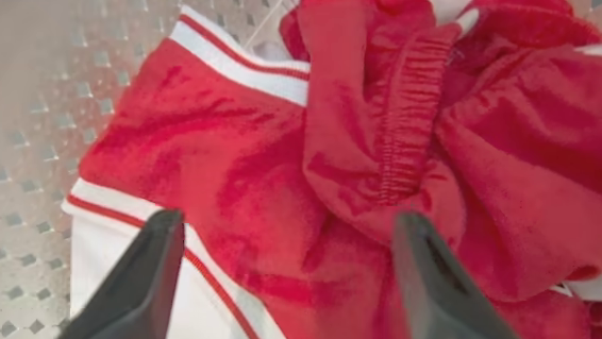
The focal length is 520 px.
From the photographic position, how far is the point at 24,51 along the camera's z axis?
154 millimetres

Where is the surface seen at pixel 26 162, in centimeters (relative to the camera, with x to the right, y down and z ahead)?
(-9.0, -0.2, 16.7)

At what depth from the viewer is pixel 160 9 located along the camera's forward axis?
0.194 metres

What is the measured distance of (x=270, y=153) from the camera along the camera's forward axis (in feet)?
0.556

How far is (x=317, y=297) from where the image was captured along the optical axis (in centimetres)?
15.7

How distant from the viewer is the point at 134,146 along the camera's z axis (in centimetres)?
17.4

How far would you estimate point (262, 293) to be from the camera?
0.527 feet

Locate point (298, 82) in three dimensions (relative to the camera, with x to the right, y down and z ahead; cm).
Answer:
(-0.1, -2.8, 17.3)

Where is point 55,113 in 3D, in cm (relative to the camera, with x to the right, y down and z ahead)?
(-8.2, -1.9, 17.2)

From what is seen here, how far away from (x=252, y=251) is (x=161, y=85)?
0.065 m

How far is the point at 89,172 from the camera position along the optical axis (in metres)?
0.175

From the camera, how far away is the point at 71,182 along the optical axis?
186 mm

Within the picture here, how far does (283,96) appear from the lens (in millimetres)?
172
